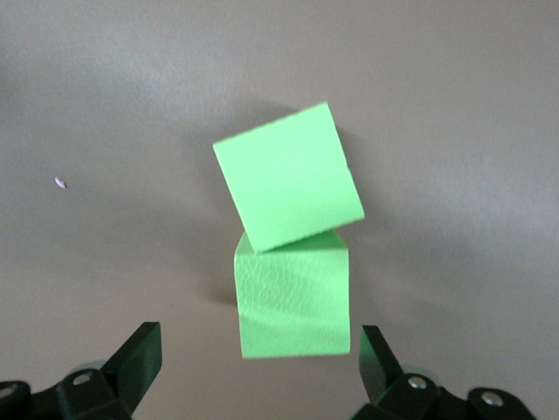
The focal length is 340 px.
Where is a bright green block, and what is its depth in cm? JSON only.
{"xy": [286, 172], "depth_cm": 16.8}
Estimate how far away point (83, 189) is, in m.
0.23
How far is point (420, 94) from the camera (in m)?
0.22
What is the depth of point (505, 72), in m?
0.21
